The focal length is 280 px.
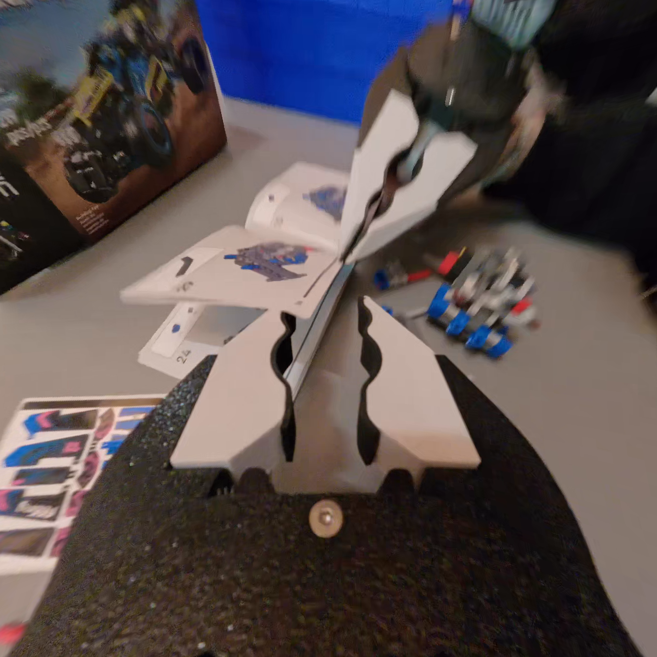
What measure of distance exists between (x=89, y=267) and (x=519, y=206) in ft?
1.319

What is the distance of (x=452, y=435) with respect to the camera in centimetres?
6.9

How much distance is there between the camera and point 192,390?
0.266 feet

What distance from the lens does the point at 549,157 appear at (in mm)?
235

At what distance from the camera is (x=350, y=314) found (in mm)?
209

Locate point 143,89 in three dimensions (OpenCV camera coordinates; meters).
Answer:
(-0.144, -0.186, 0.214)

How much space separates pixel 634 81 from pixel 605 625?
20.48 inches

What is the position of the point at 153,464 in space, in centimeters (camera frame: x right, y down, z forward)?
(-4.0, 3.1, 6.2)

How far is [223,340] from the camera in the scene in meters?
0.190

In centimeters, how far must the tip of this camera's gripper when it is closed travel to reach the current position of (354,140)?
29.8

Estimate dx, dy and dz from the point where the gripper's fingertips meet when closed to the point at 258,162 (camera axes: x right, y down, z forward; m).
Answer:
(-0.077, -0.171, 0.154)

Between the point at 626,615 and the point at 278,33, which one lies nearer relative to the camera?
the point at 626,615

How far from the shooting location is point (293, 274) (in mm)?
149

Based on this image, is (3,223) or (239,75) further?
(239,75)

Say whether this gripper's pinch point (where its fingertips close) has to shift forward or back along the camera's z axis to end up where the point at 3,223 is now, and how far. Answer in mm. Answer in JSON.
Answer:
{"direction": "forward", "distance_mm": 22}

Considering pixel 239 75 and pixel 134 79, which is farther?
pixel 239 75

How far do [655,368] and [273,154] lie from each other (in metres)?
0.400

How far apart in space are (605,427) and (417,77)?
0.247 m

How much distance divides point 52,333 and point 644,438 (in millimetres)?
391

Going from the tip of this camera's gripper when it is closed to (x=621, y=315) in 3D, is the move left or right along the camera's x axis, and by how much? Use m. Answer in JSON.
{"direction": "right", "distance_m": 0.243}

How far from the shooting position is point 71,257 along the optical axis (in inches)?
8.56

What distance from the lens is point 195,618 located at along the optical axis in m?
0.039

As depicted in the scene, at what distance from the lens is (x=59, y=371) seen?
6.68 inches

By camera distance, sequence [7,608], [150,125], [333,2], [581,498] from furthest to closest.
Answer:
[333,2] > [150,125] > [581,498] > [7,608]

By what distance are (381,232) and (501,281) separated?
0.076m

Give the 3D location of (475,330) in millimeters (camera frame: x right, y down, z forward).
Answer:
(98, 1, 184)

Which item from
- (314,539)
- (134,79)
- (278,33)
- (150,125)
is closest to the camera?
(314,539)
